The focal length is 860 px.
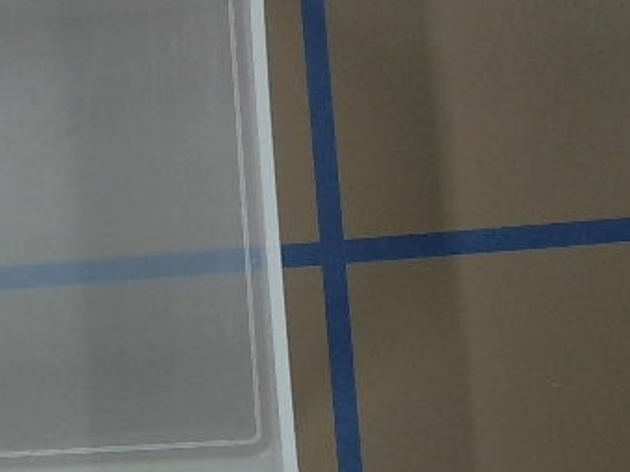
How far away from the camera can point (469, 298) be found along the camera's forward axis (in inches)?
14.37

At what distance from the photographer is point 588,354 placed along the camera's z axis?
365 millimetres

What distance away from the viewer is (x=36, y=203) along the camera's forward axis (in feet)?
1.188

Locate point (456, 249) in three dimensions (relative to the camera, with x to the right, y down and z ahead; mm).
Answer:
(58, 6, 366)

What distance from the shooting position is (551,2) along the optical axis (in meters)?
0.371

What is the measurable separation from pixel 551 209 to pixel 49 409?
22.6 centimetres

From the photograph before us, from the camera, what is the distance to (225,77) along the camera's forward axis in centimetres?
36.6

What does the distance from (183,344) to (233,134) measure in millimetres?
91

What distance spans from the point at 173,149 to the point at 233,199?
3.3 cm

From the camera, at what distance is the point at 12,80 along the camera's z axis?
0.364 metres

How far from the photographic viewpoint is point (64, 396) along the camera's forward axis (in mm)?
359

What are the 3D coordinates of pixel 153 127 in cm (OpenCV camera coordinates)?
(-6.9, -4.6, 36.5)

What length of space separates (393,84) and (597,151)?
3.47 inches

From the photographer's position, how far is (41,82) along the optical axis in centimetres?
36.4

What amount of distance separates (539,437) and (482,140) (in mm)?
125

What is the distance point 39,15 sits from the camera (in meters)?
0.365

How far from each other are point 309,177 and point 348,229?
0.090ft

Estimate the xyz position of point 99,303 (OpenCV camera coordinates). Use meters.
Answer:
(-0.092, 0.029, 0.361)
